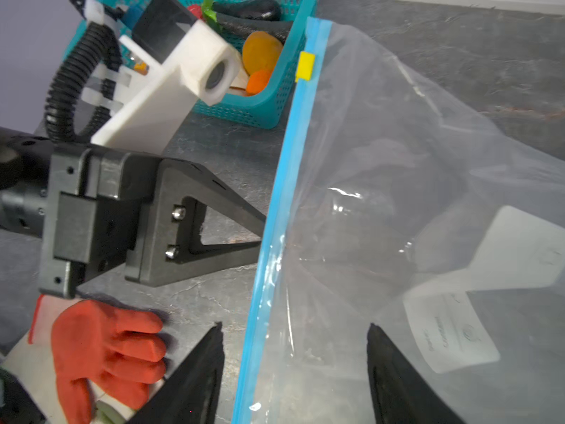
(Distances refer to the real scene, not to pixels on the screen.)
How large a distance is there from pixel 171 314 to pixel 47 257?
259 millimetres

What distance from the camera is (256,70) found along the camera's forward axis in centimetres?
33.5

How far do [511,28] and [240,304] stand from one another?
0.52 m

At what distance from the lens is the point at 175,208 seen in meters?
0.13

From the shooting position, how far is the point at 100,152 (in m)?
0.10

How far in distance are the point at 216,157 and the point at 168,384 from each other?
342 mm

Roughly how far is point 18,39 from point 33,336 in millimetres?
514

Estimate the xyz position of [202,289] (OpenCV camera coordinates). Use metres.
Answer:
(-0.107, 0.098, 0.332)

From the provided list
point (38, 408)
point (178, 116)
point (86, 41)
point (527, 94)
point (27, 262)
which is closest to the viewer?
point (86, 41)

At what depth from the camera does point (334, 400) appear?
0.865 ft

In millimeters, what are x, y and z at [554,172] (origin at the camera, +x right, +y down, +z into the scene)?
(317, -43, 258)

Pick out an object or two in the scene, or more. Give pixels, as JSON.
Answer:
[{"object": "zipper", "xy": [284, 184]}]

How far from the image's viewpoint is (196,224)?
0.16 meters

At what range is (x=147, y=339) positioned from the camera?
0.32 m

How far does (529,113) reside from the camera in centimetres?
27.9

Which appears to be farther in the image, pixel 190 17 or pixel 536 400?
pixel 536 400

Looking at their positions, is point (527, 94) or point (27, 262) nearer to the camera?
point (527, 94)

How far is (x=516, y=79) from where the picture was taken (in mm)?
292
